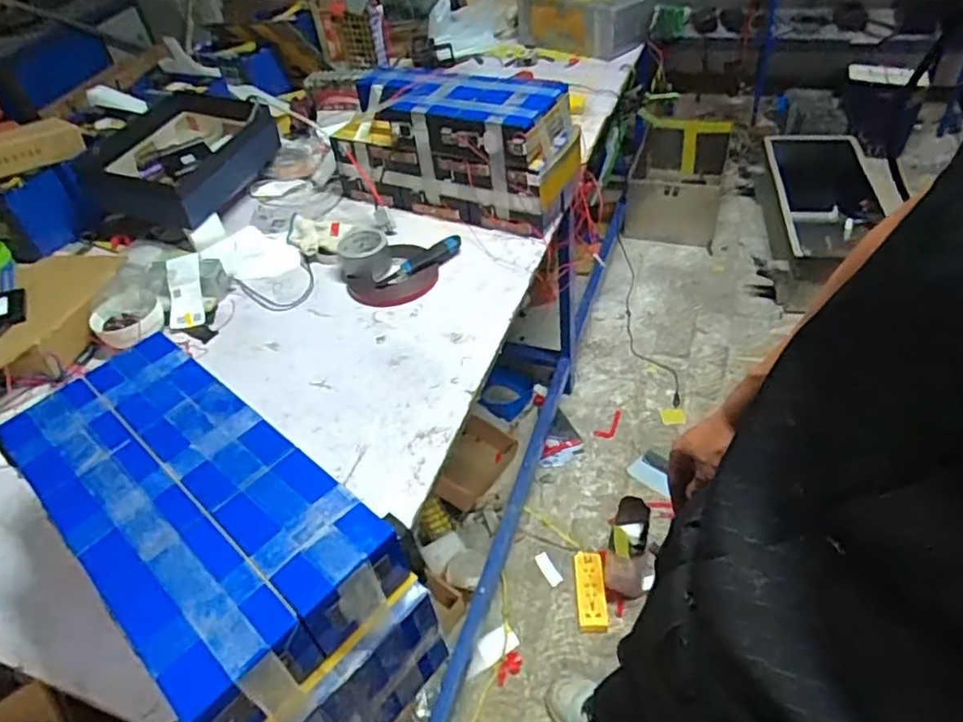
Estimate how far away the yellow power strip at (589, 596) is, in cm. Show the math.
Edge pixels: (586, 551), (594, 632)
Physical size ≈ 18.8 cm
Size in the image = √((594 − 586)² + (632 − 551)²) = 81 px
Focal length ≈ 630 px
Distance = focal length × physical size / size in the image = 630 × 18.8 / 81 = 146.2 cm
